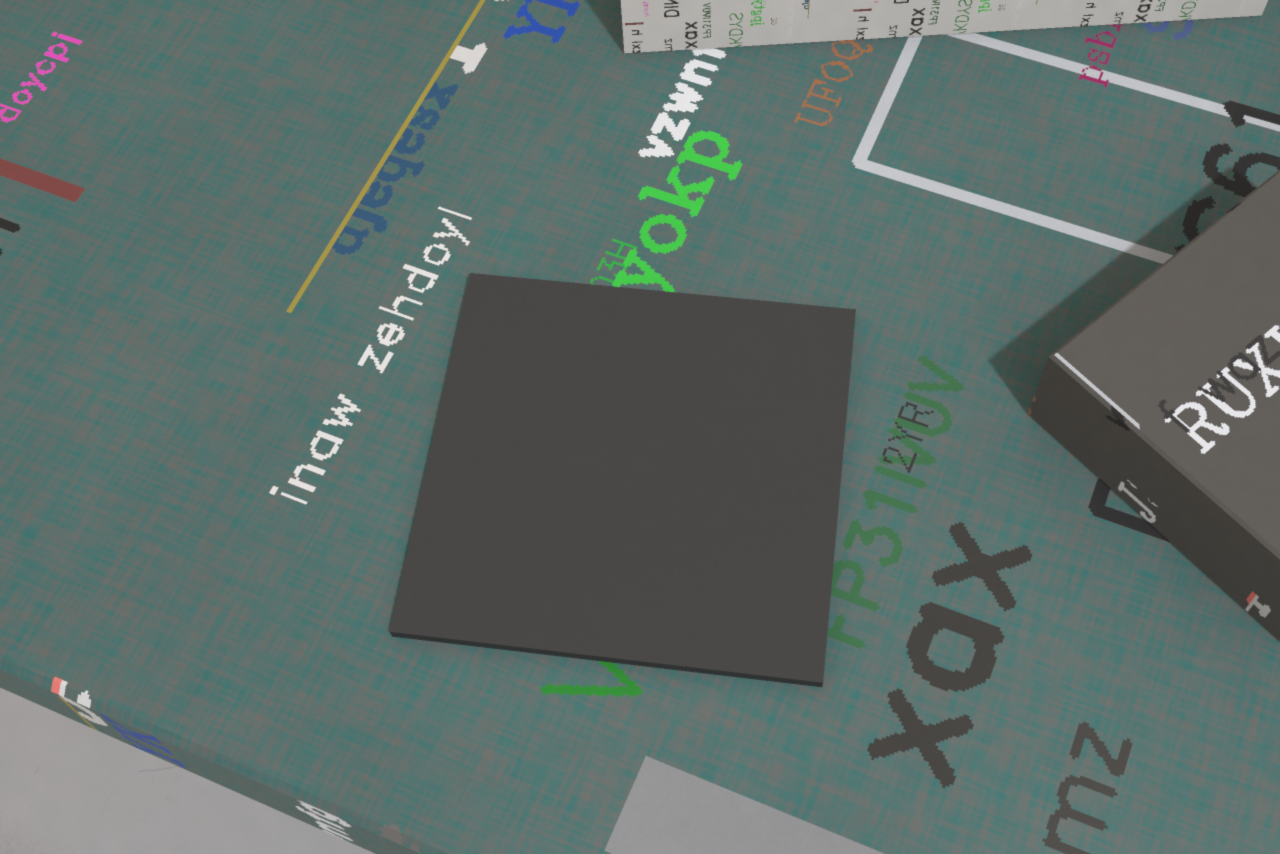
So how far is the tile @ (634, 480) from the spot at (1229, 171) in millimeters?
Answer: The Euclidean distance from the tile @ (634, 480) to the spot at (1229, 171) measures 174 millimeters.
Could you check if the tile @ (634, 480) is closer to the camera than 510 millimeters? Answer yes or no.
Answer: Yes.
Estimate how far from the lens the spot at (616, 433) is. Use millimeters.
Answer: Looking through the camera, the spot at (616, 433) is about 375 millimeters away.
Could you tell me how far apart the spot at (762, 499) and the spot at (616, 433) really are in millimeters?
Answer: The spot at (616, 433) lies at a distance from the spot at (762, 499) of about 38 millimeters.
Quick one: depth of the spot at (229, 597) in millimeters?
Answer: From the lens, the spot at (229, 597) is about 363 millimeters away.
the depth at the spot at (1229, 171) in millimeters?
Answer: The estimated depth of the spot at (1229, 171) from the camera is 408 millimeters.
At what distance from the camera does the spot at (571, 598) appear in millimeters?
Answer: Relative to the camera, the spot at (571, 598) sits at a depth of 356 millimeters.
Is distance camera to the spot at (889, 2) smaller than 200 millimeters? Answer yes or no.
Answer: No.
